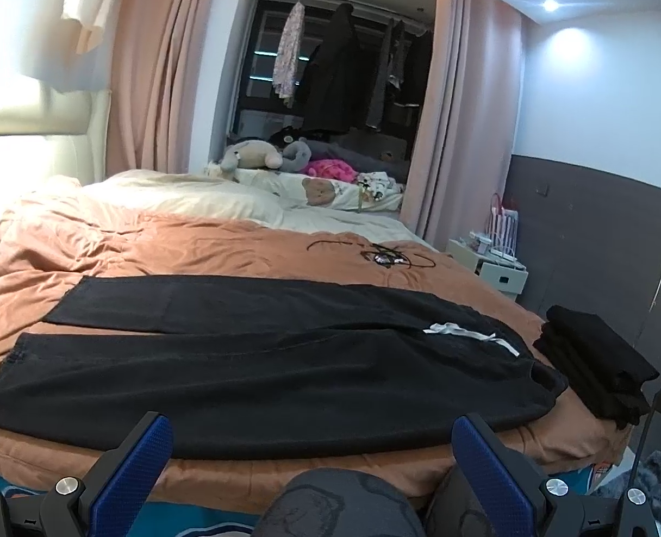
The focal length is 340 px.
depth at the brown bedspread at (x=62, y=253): 24.4 inches.
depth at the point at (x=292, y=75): 72.7 inches.
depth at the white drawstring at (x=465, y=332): 24.4 inches.
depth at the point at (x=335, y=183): 75.0 inches.
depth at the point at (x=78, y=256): 26.1 inches.
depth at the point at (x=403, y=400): 15.6 inches.
